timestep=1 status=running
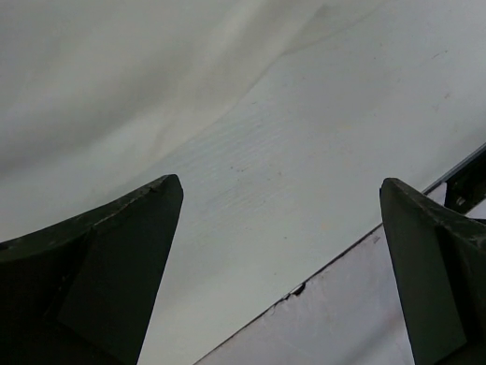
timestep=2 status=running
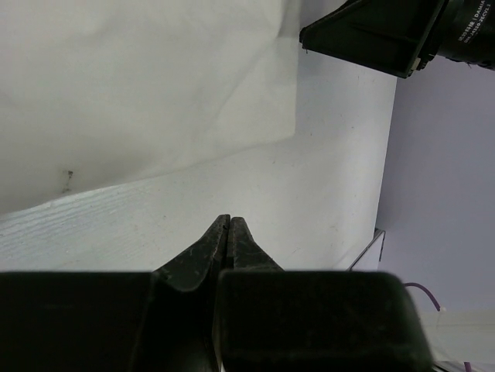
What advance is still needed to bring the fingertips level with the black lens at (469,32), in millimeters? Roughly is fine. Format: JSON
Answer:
{"value_mm": 155}
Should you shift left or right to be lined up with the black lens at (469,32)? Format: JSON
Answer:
{"value": "right"}
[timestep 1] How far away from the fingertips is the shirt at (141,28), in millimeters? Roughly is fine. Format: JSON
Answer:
{"value_mm": 100}
